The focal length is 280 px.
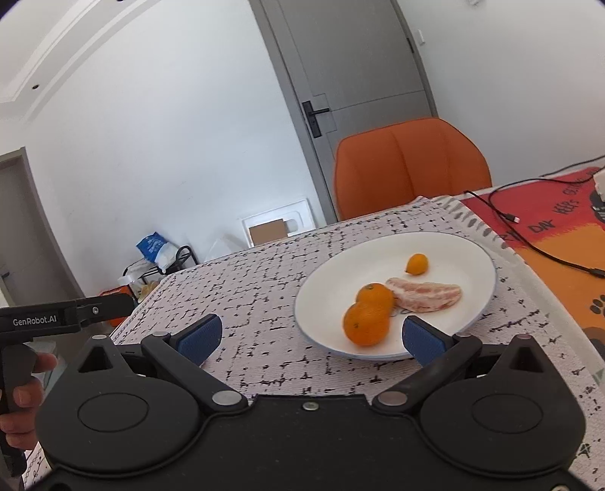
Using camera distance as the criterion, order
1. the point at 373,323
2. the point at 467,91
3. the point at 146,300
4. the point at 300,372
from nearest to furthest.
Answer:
the point at 373,323 → the point at 300,372 → the point at 146,300 → the point at 467,91

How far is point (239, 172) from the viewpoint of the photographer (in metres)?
1.739

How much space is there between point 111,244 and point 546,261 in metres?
2.660

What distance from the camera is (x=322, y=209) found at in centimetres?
179.4

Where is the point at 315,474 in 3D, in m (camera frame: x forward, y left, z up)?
(0.036, -0.001, -0.038)

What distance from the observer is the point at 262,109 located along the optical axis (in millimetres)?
1570

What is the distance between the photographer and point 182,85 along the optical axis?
4.945 feet

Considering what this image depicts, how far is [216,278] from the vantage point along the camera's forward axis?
0.517 m

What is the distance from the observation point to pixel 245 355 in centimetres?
29.1

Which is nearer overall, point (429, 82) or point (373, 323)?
point (373, 323)

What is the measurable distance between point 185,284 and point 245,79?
1.477 meters

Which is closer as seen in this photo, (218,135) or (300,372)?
(300,372)

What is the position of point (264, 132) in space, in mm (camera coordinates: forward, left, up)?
(1627, 282, 725)

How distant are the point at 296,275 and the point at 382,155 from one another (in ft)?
1.724

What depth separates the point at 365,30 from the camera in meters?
1.314

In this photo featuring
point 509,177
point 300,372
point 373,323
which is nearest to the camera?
point 373,323

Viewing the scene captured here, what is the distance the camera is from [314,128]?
159.5 centimetres

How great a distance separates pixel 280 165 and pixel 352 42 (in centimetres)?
91.3

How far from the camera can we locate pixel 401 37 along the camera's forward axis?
4.295 feet

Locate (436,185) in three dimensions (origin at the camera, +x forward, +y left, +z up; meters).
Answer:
(0.766, -0.375, 0.190)

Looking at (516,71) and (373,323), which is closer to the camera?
(373,323)

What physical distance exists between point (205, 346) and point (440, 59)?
1.633 meters

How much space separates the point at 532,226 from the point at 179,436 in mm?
460
